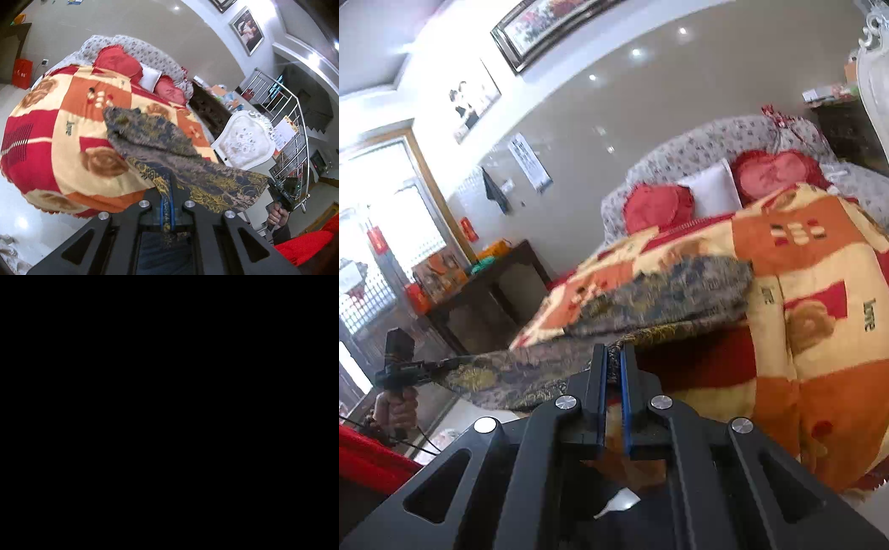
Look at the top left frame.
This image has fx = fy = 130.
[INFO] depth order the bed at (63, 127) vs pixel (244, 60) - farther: pixel (244, 60)
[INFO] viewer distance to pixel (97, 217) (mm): 62
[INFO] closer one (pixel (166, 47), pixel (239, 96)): pixel (166, 47)
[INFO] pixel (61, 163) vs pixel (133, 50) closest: pixel (61, 163)
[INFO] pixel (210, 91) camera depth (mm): 1567
